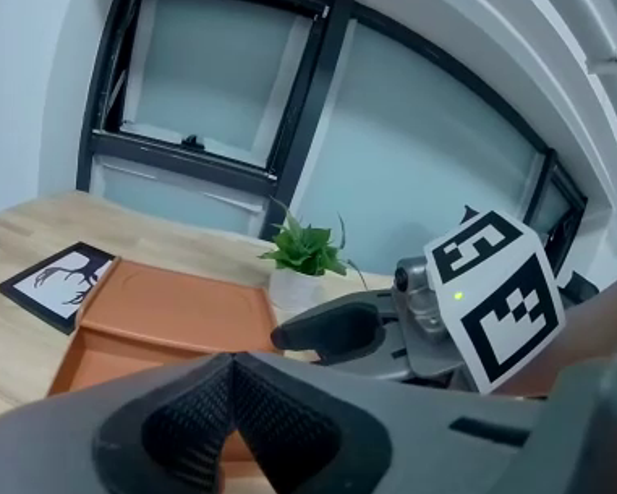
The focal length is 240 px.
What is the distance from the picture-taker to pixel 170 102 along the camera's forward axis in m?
0.92

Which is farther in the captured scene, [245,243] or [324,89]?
[324,89]

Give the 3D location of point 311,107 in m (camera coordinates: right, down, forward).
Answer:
(0.037, -0.551, 0.916)

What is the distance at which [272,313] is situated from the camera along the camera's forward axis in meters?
0.34

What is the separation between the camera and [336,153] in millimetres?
1125

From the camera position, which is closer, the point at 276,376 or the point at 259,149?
the point at 276,376

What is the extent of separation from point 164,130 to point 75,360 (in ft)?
3.76

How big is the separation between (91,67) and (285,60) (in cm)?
84.8

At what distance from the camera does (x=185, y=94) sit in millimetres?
916

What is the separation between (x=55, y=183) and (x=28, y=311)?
2.620ft

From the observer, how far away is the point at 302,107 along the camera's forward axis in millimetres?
919

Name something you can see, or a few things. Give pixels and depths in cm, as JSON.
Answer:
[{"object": "box", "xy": [161, 318], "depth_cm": 24.7}]

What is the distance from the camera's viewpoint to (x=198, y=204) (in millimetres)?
1034

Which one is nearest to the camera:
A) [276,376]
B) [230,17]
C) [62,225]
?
[276,376]

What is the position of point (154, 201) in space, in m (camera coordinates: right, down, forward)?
(-0.703, -0.214, 0.969)

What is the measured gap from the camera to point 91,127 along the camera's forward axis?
68.5 cm

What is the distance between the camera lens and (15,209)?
0.32 metres

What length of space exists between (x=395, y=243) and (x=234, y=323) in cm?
125.2
